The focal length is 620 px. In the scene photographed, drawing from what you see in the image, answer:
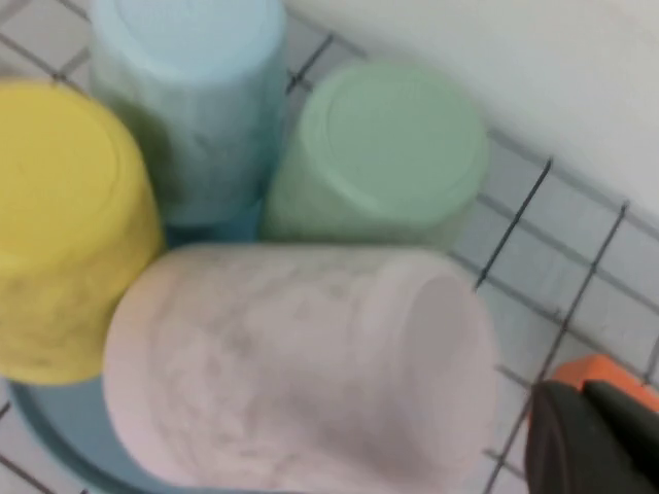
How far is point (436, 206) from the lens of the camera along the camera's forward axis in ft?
0.623

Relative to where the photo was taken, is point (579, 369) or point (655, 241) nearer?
point (579, 369)

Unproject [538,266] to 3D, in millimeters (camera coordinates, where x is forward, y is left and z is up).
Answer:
(354, -122, -6)

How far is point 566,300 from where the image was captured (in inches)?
13.76

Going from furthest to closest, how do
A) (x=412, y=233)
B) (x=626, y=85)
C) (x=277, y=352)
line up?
(x=626, y=85), (x=412, y=233), (x=277, y=352)

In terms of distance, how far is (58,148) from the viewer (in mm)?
169

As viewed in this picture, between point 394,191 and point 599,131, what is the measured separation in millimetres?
209

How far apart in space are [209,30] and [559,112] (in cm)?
22.8

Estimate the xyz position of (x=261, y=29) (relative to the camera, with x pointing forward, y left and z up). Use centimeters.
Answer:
(20.0, 1.9, 7.2)

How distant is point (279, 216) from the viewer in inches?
8.53

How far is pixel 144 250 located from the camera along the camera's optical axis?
0.182 meters

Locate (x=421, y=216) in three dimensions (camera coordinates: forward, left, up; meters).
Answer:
(0.188, -0.030, 0.012)

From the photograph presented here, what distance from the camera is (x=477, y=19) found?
0.328 meters

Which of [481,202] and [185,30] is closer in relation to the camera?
[185,30]

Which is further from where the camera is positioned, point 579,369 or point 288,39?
point 288,39

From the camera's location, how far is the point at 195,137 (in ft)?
0.674

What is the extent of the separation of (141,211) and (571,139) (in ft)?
0.895

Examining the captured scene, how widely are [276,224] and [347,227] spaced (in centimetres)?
3.8

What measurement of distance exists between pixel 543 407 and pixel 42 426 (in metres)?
0.234

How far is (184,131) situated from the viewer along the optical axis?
0.203 meters

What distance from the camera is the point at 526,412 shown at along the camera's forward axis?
31.9 cm

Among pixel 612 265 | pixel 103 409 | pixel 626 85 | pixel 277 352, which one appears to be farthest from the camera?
pixel 612 265

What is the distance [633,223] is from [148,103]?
0.305m
